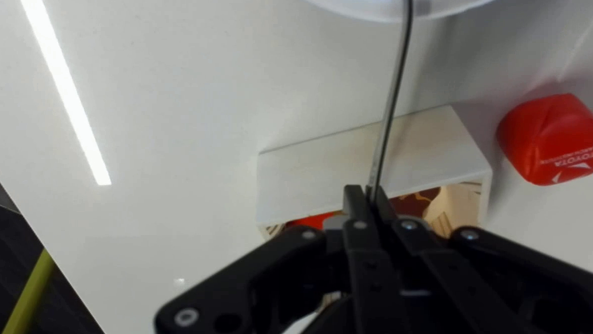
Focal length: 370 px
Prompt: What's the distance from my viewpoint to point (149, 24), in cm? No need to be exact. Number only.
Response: 19

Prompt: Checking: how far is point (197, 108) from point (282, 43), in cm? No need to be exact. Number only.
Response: 7

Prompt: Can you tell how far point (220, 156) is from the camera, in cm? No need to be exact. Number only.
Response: 26

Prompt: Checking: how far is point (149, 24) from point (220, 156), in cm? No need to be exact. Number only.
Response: 10

